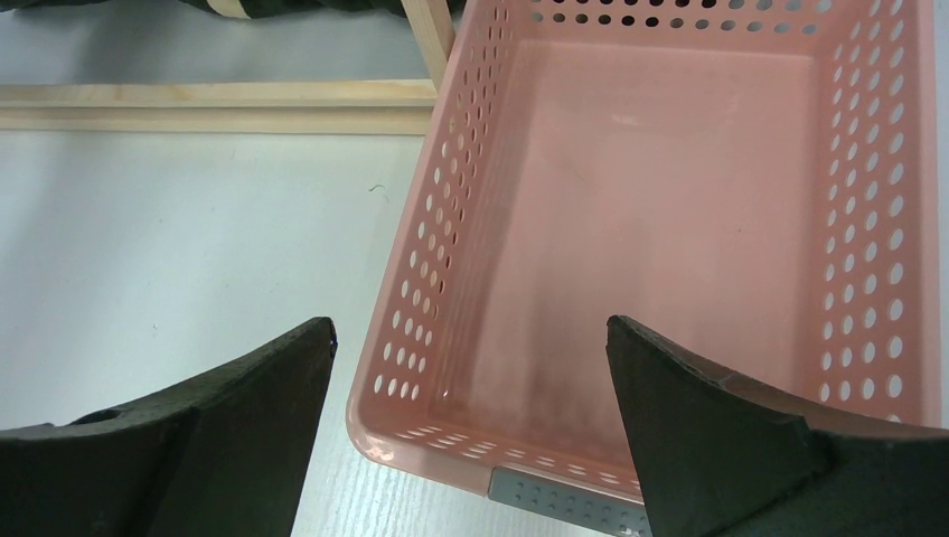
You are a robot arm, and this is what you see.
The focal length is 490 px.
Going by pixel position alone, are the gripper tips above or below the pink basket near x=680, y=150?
In the 2D image, the gripper tips are below the pink basket near x=680, y=150.

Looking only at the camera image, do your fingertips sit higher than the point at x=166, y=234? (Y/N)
N.

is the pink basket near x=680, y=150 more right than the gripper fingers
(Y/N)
Y

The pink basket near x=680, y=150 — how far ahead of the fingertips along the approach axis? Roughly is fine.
It's 16 centimeters.

